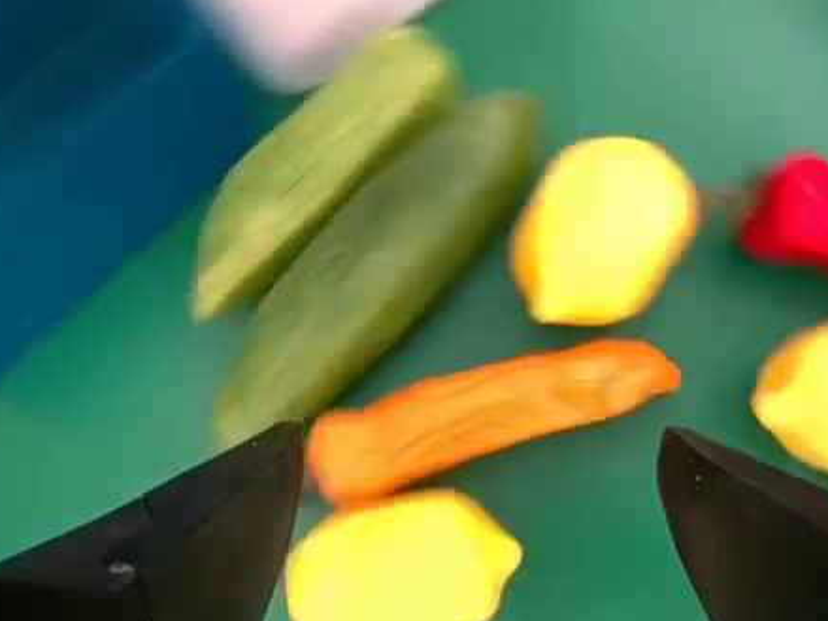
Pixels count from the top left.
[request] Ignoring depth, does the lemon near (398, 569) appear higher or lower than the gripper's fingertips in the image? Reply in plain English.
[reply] The lemon near (398, 569) is lower in the image.
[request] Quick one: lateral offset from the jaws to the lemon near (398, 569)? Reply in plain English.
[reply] It's 1.9 cm left.
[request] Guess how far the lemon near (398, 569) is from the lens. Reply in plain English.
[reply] 16.3 cm, roughly.
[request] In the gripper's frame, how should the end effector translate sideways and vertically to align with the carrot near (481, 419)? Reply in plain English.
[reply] It's 0.5 cm right and 2.8 cm down in the gripper's frame.
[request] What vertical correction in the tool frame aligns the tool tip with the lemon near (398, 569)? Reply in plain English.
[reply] Roughly 5.8 cm down.
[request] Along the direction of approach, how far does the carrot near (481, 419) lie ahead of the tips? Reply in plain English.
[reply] Approximately 6.4 cm.
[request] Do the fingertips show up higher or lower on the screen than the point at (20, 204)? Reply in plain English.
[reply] In the frame, the fingertips appear lower than the point at (20, 204).
